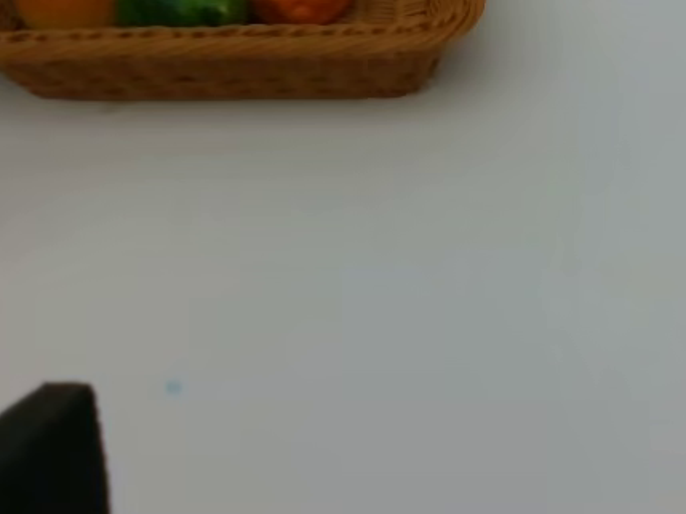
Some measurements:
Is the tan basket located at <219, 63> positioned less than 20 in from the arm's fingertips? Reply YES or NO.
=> YES
